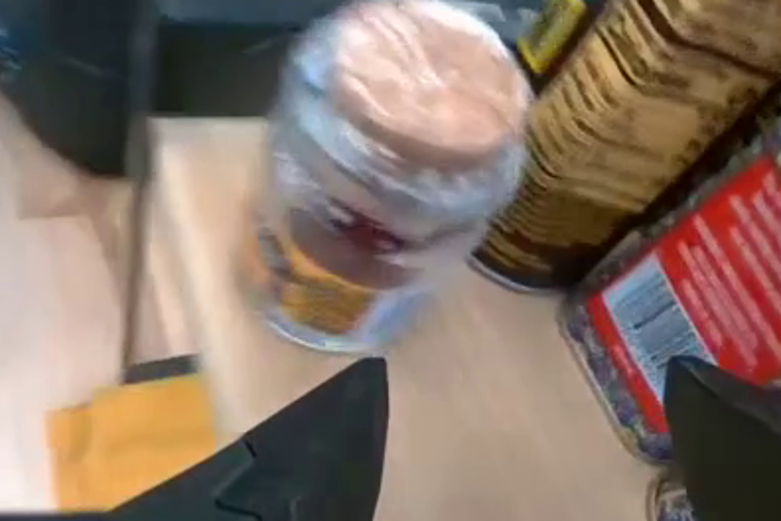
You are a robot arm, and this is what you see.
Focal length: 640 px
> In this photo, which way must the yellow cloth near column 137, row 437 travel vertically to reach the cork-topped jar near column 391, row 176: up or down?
Up.
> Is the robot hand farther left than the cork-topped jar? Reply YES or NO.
NO.
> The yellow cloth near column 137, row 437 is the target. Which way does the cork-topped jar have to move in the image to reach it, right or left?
Left.
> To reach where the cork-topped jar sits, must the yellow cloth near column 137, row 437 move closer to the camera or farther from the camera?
Closer.
